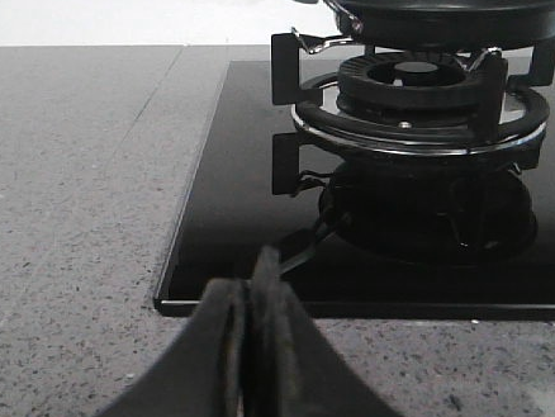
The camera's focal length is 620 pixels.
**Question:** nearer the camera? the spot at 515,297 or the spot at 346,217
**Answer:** the spot at 515,297

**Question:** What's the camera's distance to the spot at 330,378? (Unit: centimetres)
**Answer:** about 8.3 cm

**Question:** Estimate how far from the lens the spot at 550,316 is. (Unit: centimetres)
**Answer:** about 25.1 cm

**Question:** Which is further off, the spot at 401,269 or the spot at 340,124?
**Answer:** the spot at 340,124

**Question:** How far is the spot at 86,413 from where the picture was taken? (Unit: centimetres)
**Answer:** about 21.7 cm

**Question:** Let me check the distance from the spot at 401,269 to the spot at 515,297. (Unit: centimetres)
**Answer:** about 4.7 cm

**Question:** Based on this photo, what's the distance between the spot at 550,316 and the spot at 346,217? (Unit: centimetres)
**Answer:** about 10.5 cm

